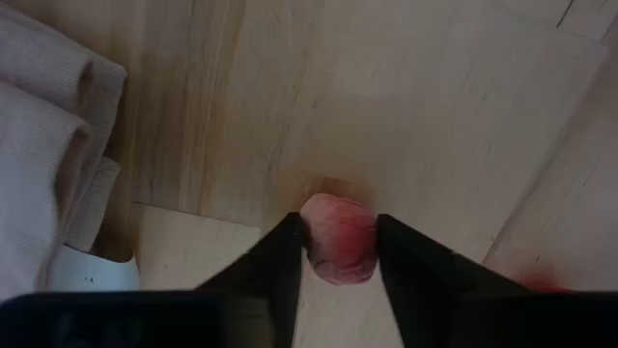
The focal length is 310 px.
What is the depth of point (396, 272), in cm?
8.7
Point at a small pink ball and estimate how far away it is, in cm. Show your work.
Location: (337, 237)
Edges: (337, 196), (337, 284)
Size in the image = 284 - 196 = 88 px
Real size ≈ 2.9 cm
Distance from the camera = focal length · real size / size in the image = 310 · 2.9 / 88 = 10.2 cm
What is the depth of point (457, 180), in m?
0.113
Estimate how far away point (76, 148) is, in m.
0.075
